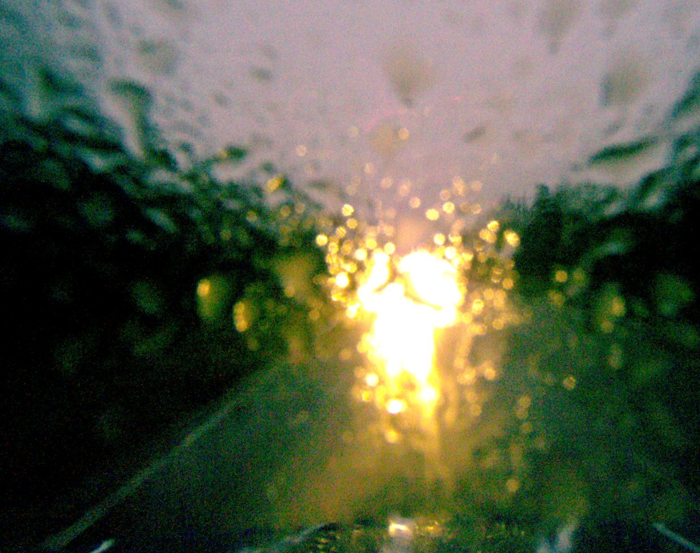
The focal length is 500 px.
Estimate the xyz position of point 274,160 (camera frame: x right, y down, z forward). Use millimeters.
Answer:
(-6466, -10120, 44465)

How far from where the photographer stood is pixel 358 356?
9626 mm

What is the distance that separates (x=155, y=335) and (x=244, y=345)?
13.4 feet

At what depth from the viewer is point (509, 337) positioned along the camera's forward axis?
1120cm

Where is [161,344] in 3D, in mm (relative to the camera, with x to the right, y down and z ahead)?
(-5032, 1855, 14100)

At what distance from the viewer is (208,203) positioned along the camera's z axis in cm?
3478

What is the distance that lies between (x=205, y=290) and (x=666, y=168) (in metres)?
18.4

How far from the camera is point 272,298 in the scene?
26.0m

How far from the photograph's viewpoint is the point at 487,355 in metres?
9.01

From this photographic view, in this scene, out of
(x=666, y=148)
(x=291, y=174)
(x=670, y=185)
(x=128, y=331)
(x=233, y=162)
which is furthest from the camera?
(x=233, y=162)

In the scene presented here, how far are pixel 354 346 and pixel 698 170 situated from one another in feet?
48.9

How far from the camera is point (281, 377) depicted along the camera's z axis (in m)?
8.21

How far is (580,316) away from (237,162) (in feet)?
194

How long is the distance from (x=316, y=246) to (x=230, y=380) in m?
46.0

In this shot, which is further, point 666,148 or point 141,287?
point 666,148

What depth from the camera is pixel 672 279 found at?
57.5ft

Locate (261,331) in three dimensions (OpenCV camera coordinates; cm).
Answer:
(-256, 162, 1495)

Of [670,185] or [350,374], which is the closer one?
[350,374]

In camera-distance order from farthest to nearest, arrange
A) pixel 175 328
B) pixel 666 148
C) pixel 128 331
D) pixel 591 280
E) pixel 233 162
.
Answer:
1. pixel 233 162
2. pixel 591 280
3. pixel 666 148
4. pixel 175 328
5. pixel 128 331

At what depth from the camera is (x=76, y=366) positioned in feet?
35.7

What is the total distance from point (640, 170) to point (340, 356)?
1654cm

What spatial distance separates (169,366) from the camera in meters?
10.6

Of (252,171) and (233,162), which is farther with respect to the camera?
(233,162)
